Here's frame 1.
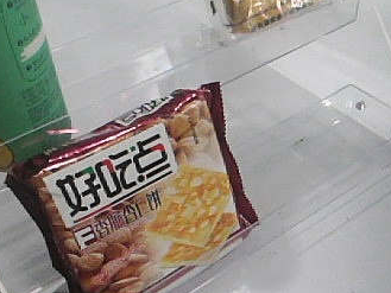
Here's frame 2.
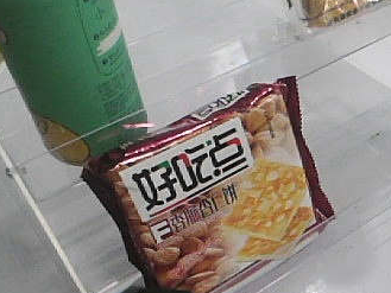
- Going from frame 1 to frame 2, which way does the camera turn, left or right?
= left
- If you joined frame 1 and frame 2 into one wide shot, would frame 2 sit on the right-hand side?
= no
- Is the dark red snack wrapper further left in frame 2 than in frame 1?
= no
